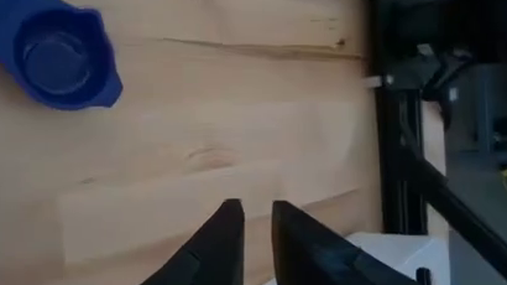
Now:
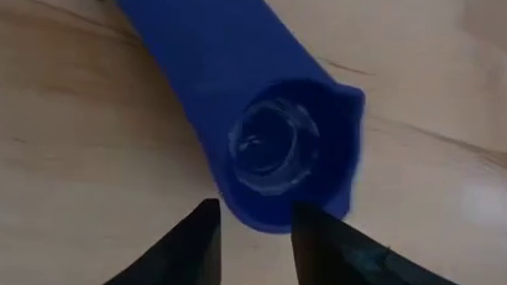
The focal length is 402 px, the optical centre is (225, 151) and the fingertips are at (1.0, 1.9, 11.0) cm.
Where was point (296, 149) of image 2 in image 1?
[72, 59]
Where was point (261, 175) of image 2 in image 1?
[58, 82]
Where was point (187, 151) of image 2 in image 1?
[1, 79]
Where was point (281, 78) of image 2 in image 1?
[34, 11]
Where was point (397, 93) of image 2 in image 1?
[140, 19]
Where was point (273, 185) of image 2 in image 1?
[69, 86]
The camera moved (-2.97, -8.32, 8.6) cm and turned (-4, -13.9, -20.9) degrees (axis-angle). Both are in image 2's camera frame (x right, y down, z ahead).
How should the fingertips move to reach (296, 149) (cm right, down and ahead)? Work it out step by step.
Same point in image 1: (72, 59)
Lens distortion: small
With the camera's turn undone = (72, 59) rotated by (4, 13.9, 20.9) degrees = (218, 4)
Shift in y = 4 - 149 = -145 px
Pixels from centre = 4 - 151 = -147 px
Depth = (focal length * move down - pixels from centre * move ahead) / shift = (402 * (-8.32) - (-147) * 8.6) / (-145) = (-3344.64 - (-1264.2)) / (-145) = -2080.44 / (-145) = 14.3 cm
Right of the camera = (x - centre x) * depth / focal length = (296 - 225) * 14.3 / 402 = 2.5 cm
Down from the camera = (y - centre y) * depth / focal length = (149 - 151) * 14.3 / 402 = -0.1 cm
Offset = (right, down, depth) - fingertips = (2.5, -0.1, 14.3) - (1.0, 1.9, 11.0) = (1.5, -2.0, 3.3) cm
Would closing now pinch that exact spot? no
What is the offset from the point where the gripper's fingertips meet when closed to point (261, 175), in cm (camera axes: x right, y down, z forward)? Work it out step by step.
Same point in image 1: (58, 82)
Lens distortion: small
With the camera's turn undone = (58, 82) rotated by (4, 13.9, 20.9) degrees = (198, 22)
Shift in y = 22 - 175 = -153 px
Pixels from centre = 22 - 151 = -129 px
Depth = (focal length * move down - pixels from centre * move ahead) / shift = (402 * (-8.32) - (-129) * 8.6) / (-153) = (-3344.64 - (-1109.4)) / (-153) = -2235.24 / (-153) = 14.6 cm
Right of the camera = (x - centre x) * depth / focal length = (261 - 225) * 14.6 / 402 = 1.3 cm
Down from the camera = (y - centre y) * depth / focal length = (175 - 151) * 14.6 / 402 = 0.9 cm
Offset = (right, down, depth) - fingertips = (1.3, 0.9, 14.6) - (1.0, 1.9, 11.0) = (0.3, -1.0, 3.6) cm
Would closing now pinch that exact spot? no
